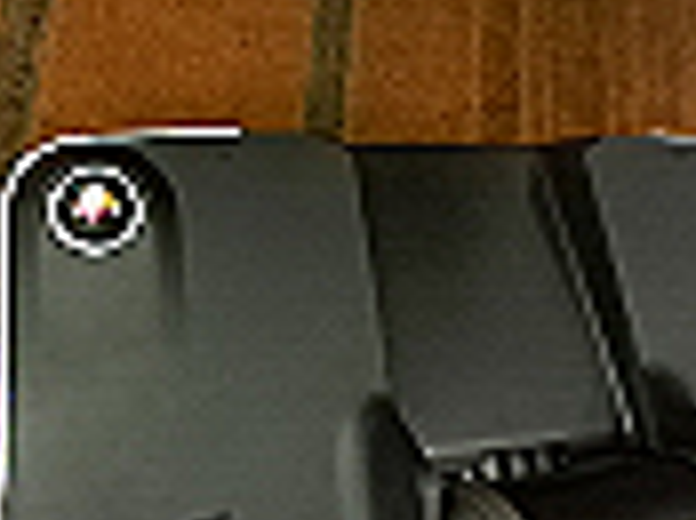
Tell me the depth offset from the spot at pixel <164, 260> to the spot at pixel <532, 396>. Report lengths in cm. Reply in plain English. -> Estimated 7.3 centimetres.
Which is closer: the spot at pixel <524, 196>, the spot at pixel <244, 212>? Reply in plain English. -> The spot at pixel <244, 212> is closer.
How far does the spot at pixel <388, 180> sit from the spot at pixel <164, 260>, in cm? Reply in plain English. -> My estimate is 18.9 centimetres.
